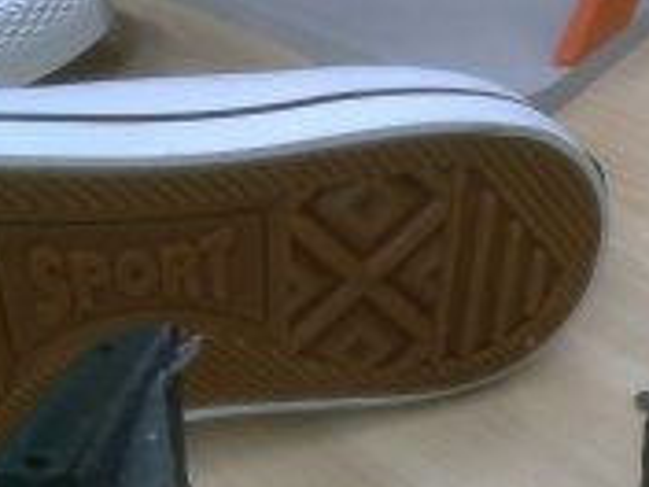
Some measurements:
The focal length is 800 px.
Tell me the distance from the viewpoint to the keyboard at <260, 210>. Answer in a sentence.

I can't see the keyboard here.

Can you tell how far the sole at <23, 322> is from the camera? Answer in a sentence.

The camera is 15.9 centimetres from the sole at <23, 322>.

